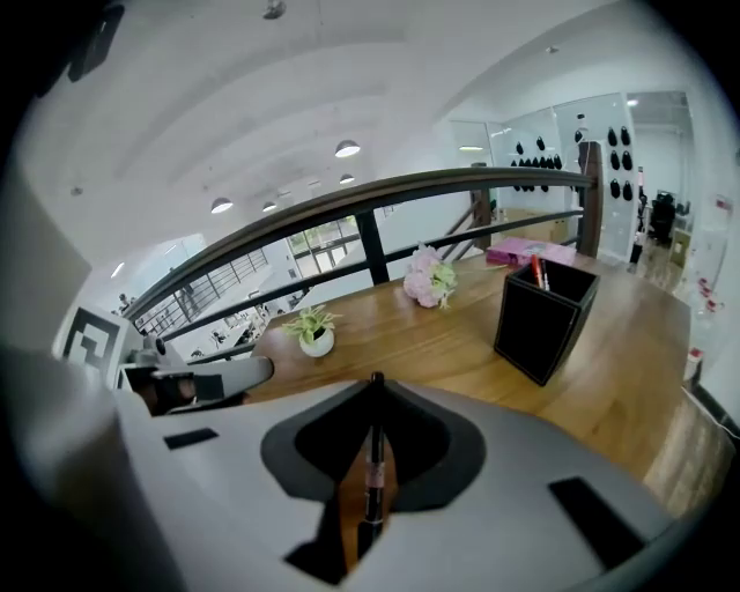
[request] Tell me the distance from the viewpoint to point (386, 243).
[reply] About 1.94 m
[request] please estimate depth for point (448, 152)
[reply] About 2.49 m
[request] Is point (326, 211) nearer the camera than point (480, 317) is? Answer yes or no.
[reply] No
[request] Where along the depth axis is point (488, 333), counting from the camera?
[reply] About 0.25 m
